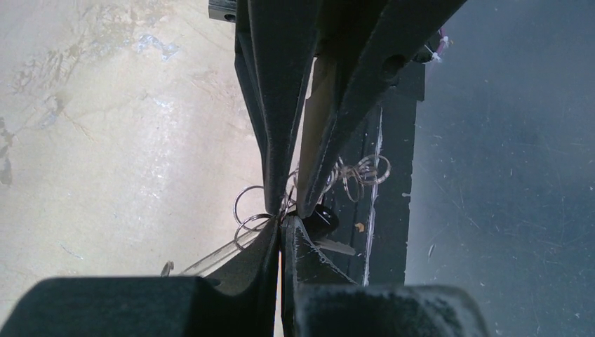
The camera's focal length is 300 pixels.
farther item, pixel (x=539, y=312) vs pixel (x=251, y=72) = pixel (x=539, y=312)
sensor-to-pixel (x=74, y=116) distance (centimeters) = 37.8
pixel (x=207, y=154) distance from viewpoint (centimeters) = 38.4
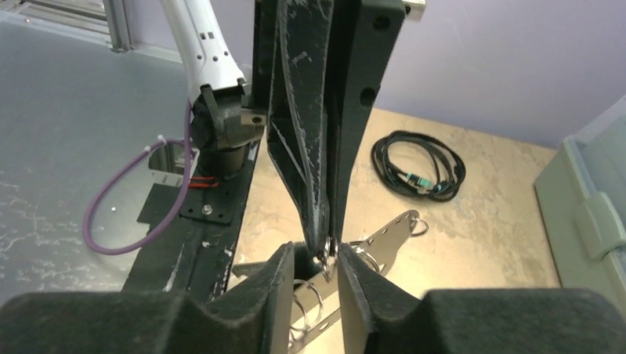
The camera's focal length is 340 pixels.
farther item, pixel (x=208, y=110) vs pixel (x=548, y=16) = pixel (x=548, y=16)
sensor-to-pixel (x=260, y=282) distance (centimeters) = 9.2
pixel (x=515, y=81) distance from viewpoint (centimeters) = 70.4
